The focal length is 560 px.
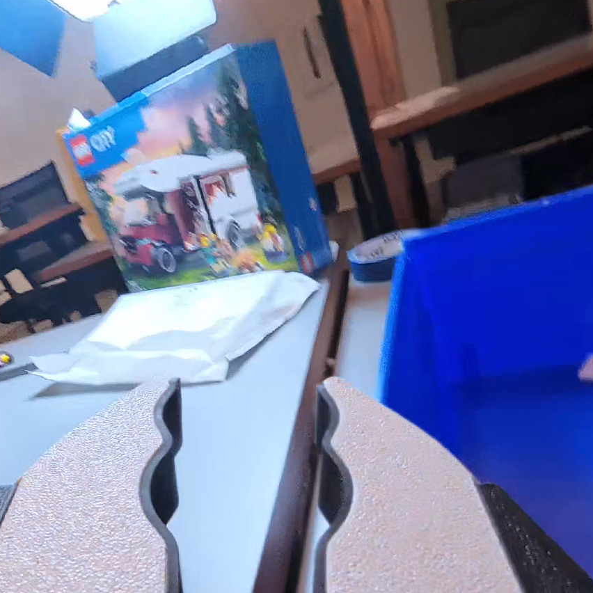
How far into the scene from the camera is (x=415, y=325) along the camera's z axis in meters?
0.313

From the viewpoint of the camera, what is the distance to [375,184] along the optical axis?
1.644 meters

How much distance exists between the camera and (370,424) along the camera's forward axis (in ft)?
0.348

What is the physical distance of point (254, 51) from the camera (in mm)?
589

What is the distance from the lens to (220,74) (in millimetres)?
572

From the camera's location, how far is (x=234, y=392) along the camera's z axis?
16.22 inches

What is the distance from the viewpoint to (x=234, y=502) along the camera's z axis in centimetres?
28.3

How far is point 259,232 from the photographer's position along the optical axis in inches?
24.17
